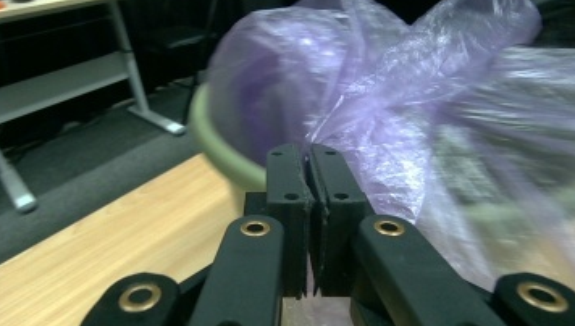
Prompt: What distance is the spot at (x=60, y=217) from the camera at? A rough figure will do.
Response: about 53 in

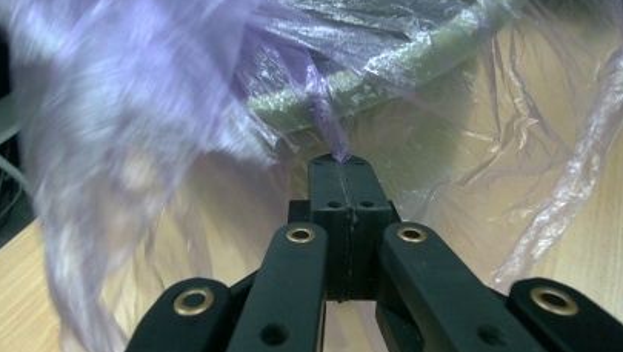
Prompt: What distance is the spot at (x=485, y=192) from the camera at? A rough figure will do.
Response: about 10 in

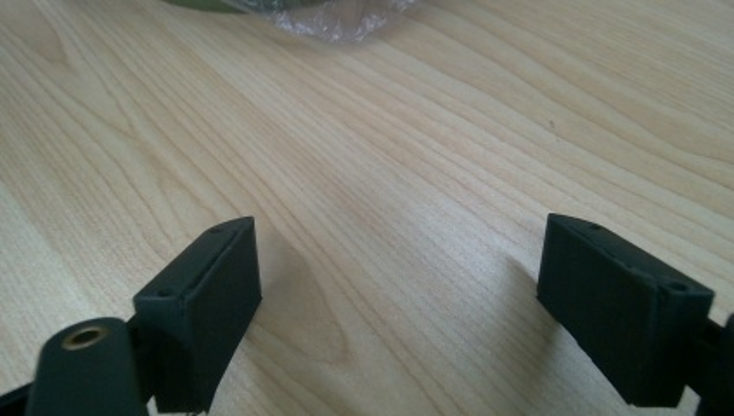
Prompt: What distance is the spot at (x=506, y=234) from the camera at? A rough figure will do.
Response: about 4 in

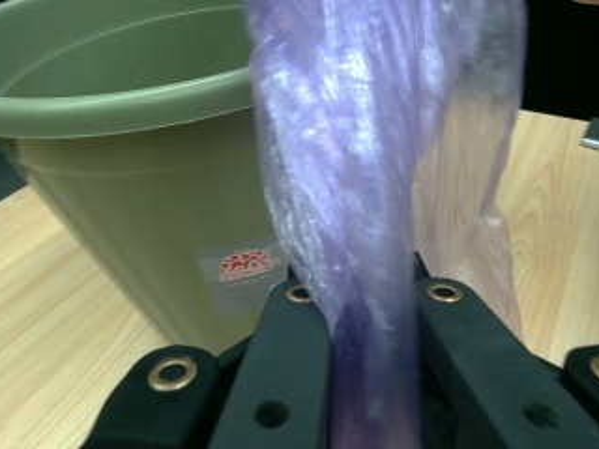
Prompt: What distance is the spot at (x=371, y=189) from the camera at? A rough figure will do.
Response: about 3 in

